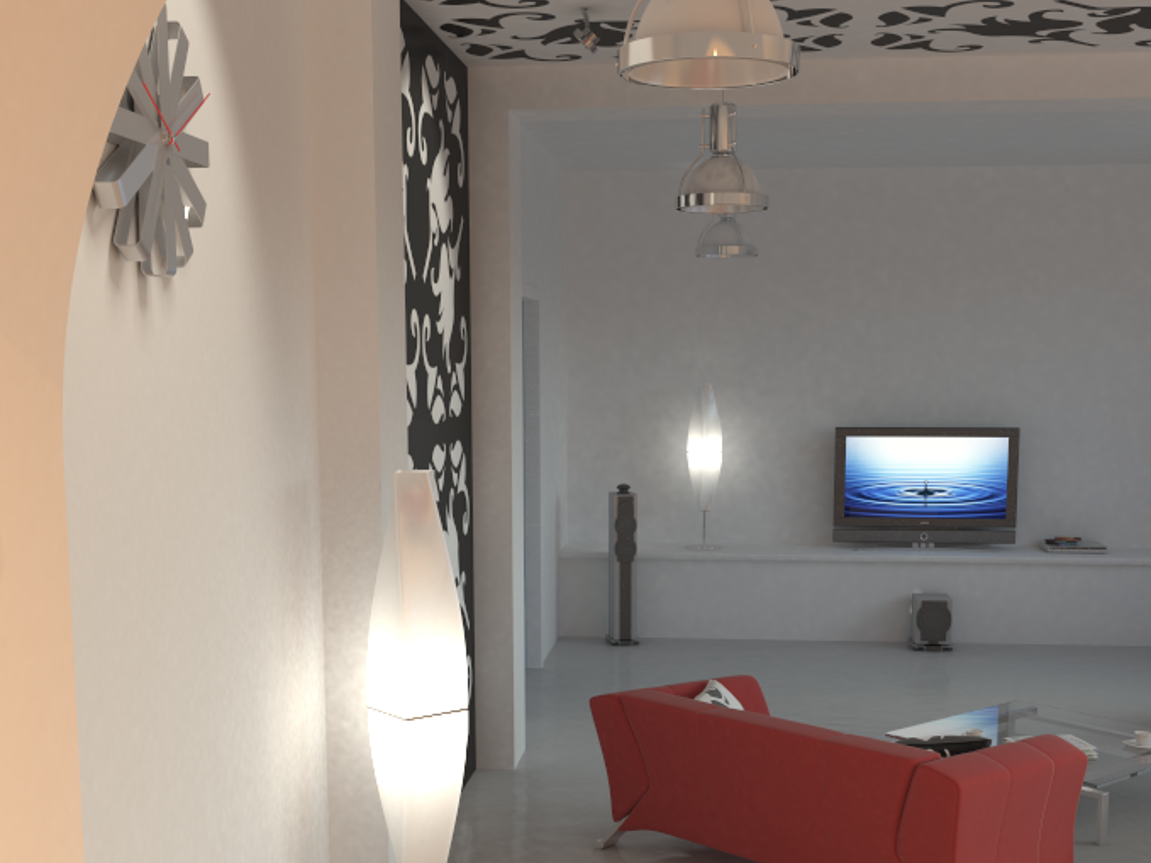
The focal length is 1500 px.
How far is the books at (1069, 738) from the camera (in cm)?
699.6
